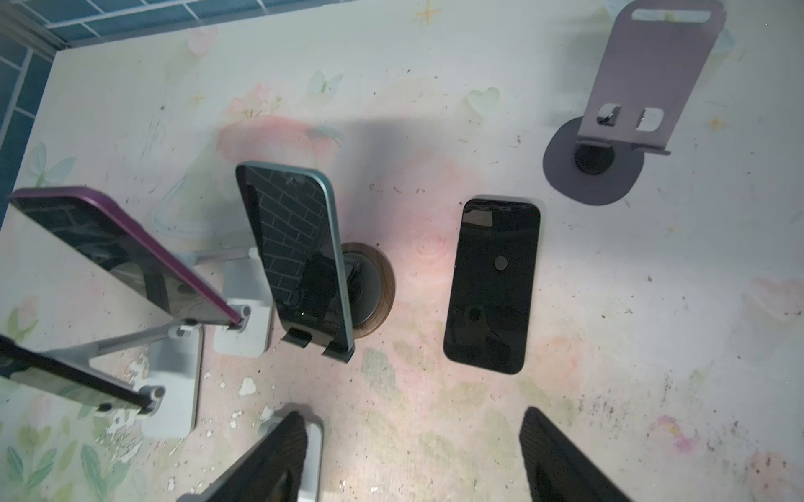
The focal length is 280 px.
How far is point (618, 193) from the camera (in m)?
0.263
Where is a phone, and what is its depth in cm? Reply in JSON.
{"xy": [498, 237], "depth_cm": 27.1}
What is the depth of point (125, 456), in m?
0.326
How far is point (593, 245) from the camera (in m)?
0.259
